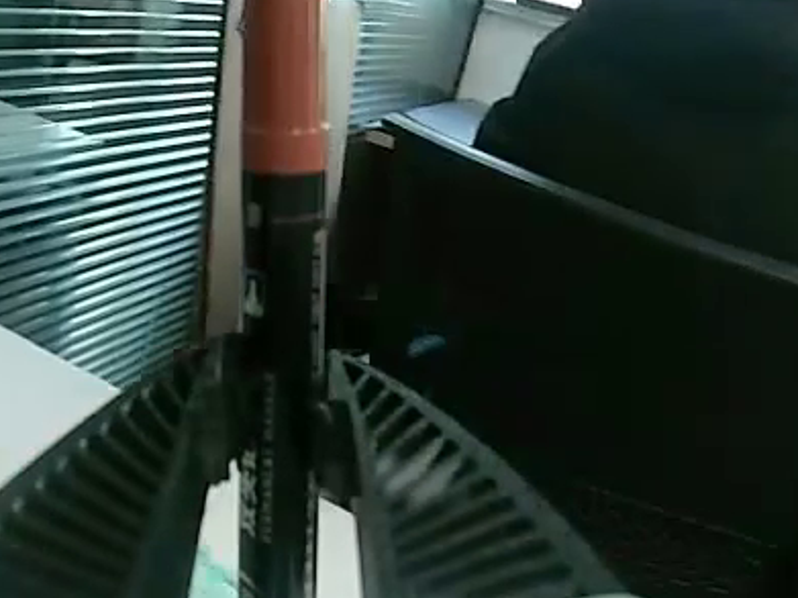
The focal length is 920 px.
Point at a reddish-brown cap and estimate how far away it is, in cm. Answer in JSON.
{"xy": [280, 15], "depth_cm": 11.3}
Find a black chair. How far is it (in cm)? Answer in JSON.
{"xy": [631, 343], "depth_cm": 71.4}
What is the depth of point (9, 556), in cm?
8.7
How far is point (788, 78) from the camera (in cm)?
77.6
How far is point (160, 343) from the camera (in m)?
1.241
